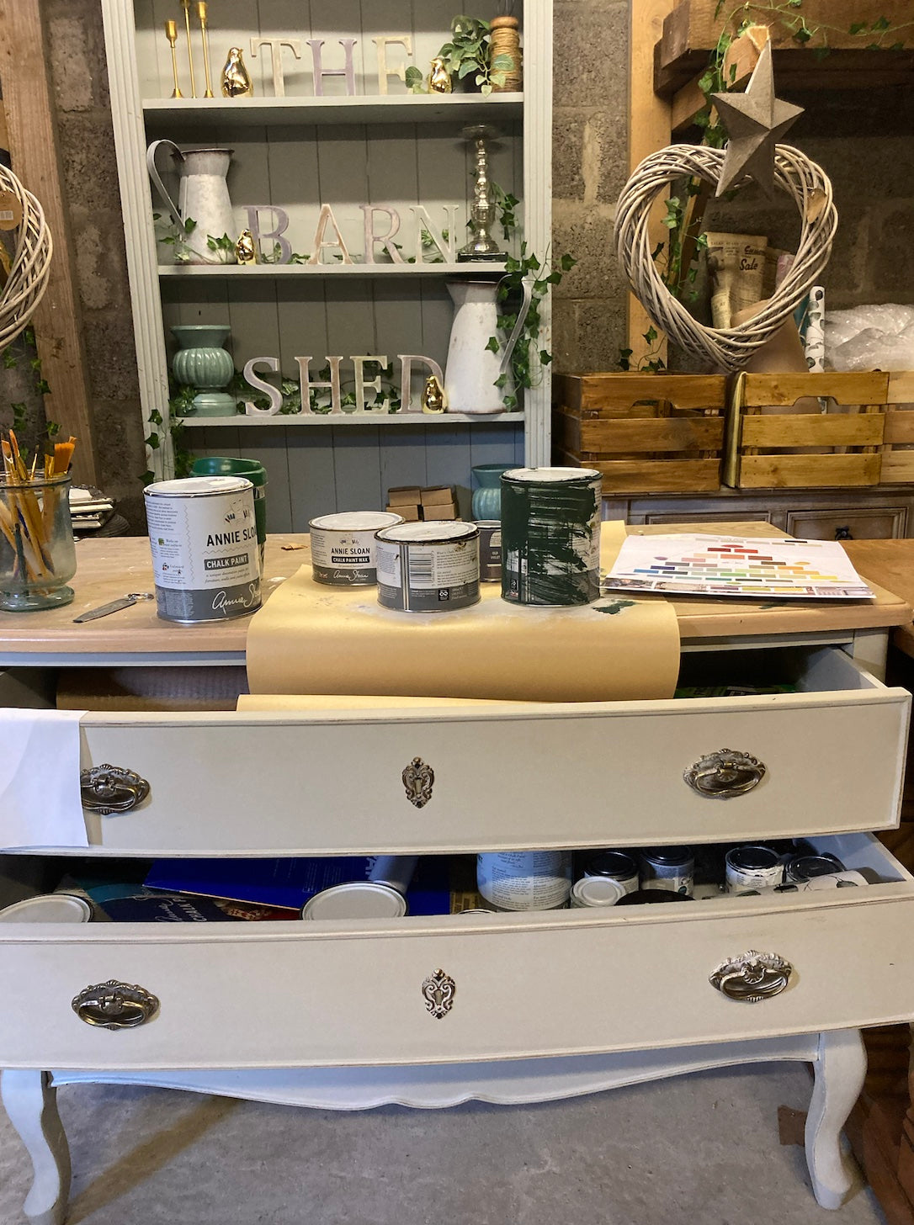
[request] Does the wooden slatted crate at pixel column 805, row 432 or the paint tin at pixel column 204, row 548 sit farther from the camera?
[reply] the wooden slatted crate
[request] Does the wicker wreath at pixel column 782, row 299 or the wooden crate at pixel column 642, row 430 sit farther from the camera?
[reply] the wooden crate
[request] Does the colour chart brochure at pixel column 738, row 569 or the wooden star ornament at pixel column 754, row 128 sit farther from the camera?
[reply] the wooden star ornament
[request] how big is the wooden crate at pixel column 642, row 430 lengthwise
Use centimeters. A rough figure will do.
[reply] 27 cm
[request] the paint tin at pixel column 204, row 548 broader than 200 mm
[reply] no
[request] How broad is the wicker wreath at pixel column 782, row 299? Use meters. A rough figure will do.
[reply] 0.30 m
